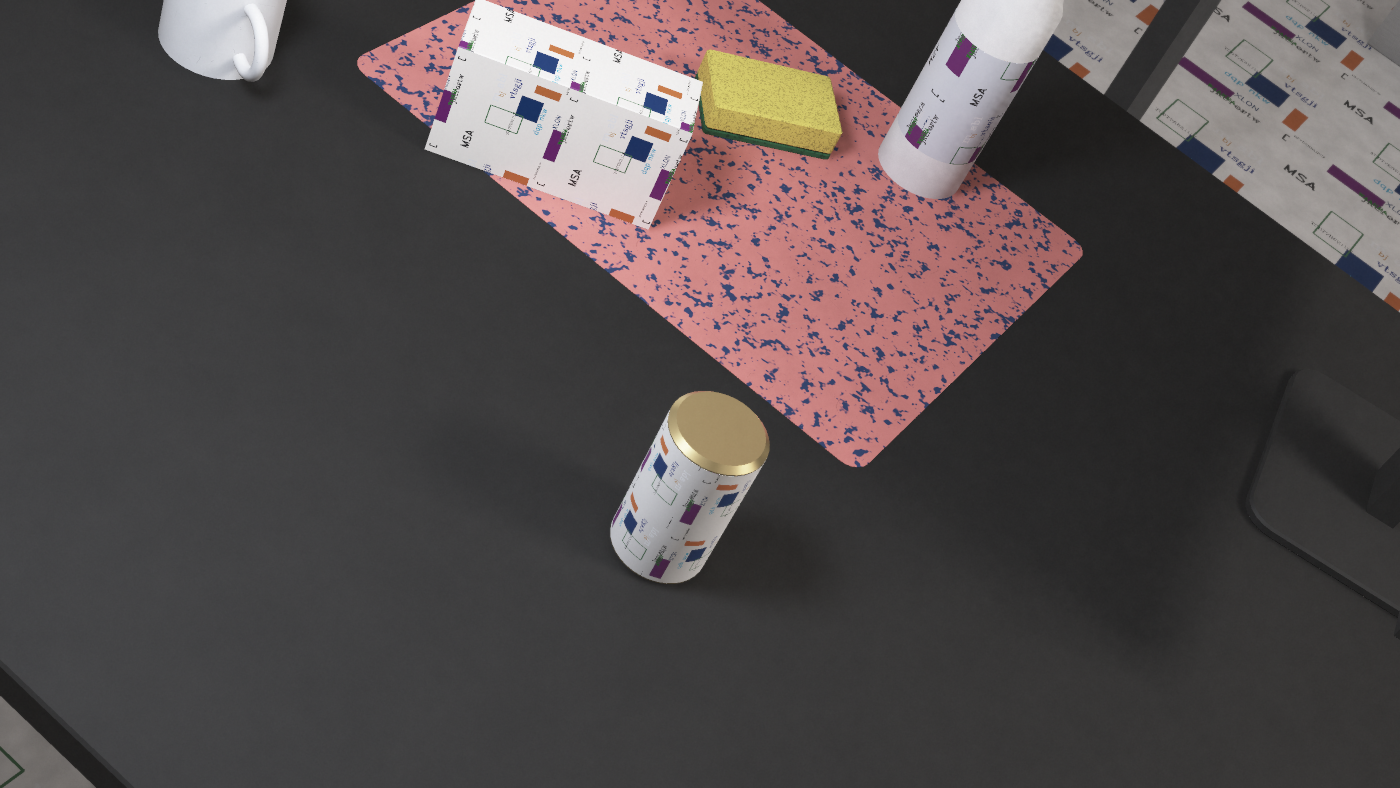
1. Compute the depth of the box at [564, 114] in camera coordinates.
It's roughly 1.36 m from the lens.
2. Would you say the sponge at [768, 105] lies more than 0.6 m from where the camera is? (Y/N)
Y
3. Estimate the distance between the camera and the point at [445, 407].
Its depth is about 1.24 m.
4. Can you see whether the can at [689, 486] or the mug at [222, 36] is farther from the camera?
I think the mug.
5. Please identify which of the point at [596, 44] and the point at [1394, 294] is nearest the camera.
The nearer one is the point at [596, 44].
